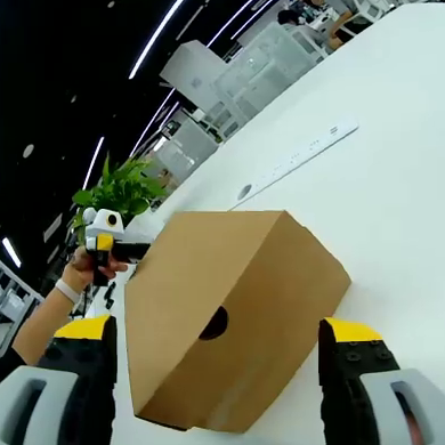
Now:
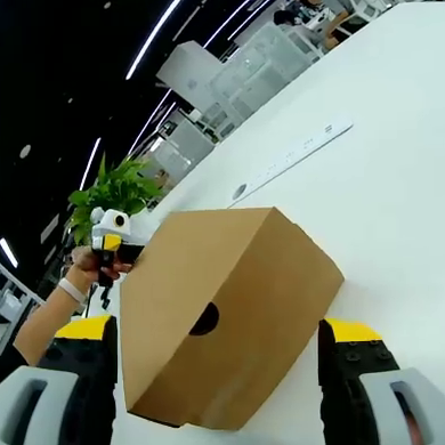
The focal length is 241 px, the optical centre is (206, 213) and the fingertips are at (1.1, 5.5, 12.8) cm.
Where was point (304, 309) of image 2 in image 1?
[311, 312]
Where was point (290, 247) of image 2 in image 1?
[299, 250]
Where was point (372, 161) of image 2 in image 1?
[379, 163]
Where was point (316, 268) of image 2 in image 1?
[324, 271]
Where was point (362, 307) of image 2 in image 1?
[365, 309]
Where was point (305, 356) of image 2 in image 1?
[310, 358]
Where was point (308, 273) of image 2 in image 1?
[316, 276]
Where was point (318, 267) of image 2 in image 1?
[326, 270]
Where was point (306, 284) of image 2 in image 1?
[313, 287]
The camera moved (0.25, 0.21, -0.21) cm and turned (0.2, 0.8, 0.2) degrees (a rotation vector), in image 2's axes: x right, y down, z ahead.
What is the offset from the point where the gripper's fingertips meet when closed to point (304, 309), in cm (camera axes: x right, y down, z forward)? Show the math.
In image 1: (311, 312)
Lens distortion: too large to triangulate
Depth by eye ≈ 16.1 cm
Right of the camera ≈ 7.4 cm
Down from the camera ≈ 7.3 cm
From the fingertips = (right, down, depth) - fingertips = (7.4, 7.3, 16.1) - (1.1, 5.5, 12.8) = (6.3, 1.8, 3.3) cm
Between the fingers? no
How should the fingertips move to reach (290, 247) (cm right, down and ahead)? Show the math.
In image 1: (299, 250)
Lens distortion: small
Corrected for the turn = (299, 250) rotated by (-0.2, -0.8, -0.2) degrees = (295, 250)
Disparity in x = 295 - 290 = 5 px, too small to triangulate
Depth by eye ≈ 15.7 cm
Right of the camera ≈ 5.8 cm
Down from the camera ≈ 2.3 cm
From the fingertips = (right, down, depth) - fingertips = (5.8, 2.3, 15.7) - (1.1, 5.5, 12.8) = (4.7, -3.2, 2.9) cm
Between the fingers? no
